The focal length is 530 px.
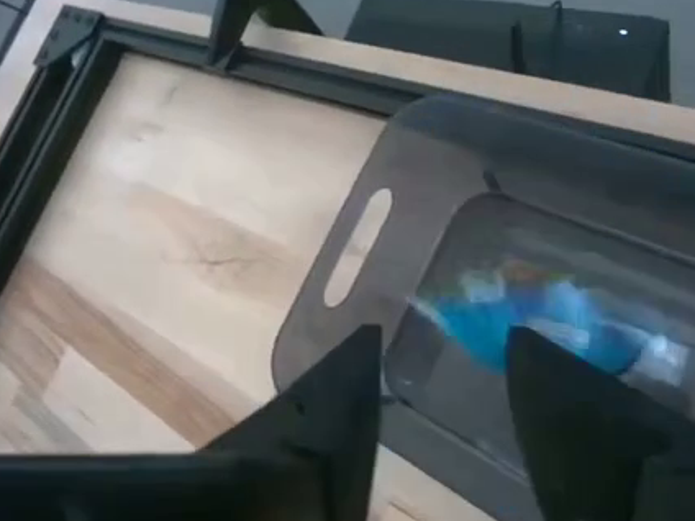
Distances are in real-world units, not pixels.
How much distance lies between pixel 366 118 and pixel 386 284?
0.108 meters

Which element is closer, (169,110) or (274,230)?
(274,230)

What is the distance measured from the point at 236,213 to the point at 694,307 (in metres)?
0.271

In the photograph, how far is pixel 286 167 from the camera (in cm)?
35.2

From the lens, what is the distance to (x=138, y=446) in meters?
0.351

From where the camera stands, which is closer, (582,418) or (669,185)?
(582,418)

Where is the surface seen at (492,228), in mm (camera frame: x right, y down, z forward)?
(76, -17, 274)

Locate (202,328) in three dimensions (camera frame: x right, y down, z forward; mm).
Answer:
(-92, 43, 350)

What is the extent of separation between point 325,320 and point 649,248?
0.152m

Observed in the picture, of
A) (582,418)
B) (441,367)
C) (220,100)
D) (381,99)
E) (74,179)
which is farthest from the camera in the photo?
(74,179)

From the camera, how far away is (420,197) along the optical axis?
0.299m

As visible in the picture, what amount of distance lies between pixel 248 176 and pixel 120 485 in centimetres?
34.1

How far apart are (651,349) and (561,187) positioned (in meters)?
0.086

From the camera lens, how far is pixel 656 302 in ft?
0.748

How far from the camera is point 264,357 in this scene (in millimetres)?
322

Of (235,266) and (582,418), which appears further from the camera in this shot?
(235,266)

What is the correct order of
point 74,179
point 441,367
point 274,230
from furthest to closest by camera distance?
point 74,179 → point 274,230 → point 441,367

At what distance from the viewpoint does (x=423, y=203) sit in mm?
297

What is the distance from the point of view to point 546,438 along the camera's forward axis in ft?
0.267

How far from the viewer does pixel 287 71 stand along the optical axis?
35.4 cm

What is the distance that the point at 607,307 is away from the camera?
238mm

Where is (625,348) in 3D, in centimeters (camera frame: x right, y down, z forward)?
(12.5, 4.0, 23.0)

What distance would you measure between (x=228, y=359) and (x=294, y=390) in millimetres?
269
